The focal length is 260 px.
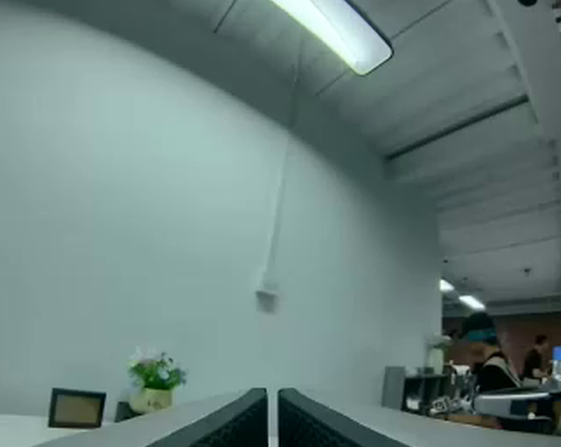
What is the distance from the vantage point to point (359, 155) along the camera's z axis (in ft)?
5.90

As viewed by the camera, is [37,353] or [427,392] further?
[427,392]

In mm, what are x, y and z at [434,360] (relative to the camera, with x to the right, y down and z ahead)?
(1259, 1063, 1784)

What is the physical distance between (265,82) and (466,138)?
4.409ft

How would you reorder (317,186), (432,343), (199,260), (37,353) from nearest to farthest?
(37,353)
(199,260)
(317,186)
(432,343)

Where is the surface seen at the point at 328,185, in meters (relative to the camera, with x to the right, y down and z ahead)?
(0.270, -0.218, 1.493)

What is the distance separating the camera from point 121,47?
0.93 m

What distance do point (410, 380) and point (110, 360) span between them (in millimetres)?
1661

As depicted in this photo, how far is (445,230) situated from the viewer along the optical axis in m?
2.81

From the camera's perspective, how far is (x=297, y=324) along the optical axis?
112.7 centimetres

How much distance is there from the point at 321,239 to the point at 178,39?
4.022ft

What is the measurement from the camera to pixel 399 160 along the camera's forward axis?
1958 millimetres

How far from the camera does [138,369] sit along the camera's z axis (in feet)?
1.95

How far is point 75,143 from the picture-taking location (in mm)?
753

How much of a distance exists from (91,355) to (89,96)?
91.4 centimetres

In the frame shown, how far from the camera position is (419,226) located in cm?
215.6

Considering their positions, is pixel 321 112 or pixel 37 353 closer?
pixel 37 353

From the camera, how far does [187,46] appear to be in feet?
3.75

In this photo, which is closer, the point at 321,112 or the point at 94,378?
the point at 94,378

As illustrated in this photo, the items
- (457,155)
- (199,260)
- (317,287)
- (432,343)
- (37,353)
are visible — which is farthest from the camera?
(432,343)

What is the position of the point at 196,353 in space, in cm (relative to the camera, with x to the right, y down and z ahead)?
(-29.6, 45.6, 82.4)

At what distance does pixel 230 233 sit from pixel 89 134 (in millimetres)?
642

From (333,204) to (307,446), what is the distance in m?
1.45
